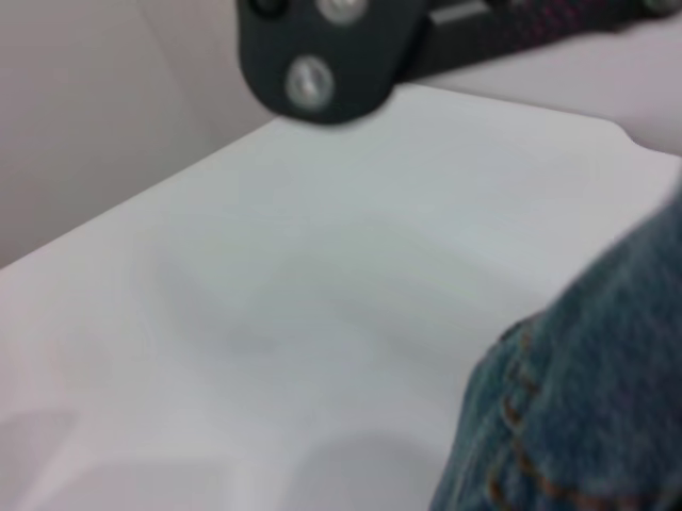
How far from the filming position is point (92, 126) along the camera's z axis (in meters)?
0.818

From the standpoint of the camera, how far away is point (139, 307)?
1.652 feet

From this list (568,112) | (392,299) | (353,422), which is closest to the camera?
(353,422)

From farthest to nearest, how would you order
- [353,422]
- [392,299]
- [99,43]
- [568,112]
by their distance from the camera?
[99,43], [568,112], [392,299], [353,422]

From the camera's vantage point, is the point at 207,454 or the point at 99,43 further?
the point at 99,43

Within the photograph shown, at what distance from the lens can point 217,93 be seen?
867mm

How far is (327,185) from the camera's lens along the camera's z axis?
1.880 ft

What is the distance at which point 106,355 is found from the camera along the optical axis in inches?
18.33

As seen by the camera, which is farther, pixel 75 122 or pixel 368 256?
pixel 75 122

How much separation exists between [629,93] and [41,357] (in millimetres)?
469

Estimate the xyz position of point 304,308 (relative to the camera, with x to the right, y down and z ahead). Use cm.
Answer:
(-3.0, 3.4, 43.3)

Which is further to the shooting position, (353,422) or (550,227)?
(550,227)

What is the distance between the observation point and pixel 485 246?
423mm

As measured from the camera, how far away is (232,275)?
1.633ft

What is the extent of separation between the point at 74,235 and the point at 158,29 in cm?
29.8

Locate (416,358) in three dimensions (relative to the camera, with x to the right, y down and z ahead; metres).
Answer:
(0.038, 0.056, 0.359)

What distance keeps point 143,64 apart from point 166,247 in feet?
1.143

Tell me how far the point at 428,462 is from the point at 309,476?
60mm

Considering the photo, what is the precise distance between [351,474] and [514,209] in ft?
0.738

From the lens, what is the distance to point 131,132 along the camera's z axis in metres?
0.843

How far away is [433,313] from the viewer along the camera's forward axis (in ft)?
1.266

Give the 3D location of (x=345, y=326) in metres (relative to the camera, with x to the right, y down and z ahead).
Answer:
(-0.002, 0.043, 0.403)

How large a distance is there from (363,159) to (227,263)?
0.167m
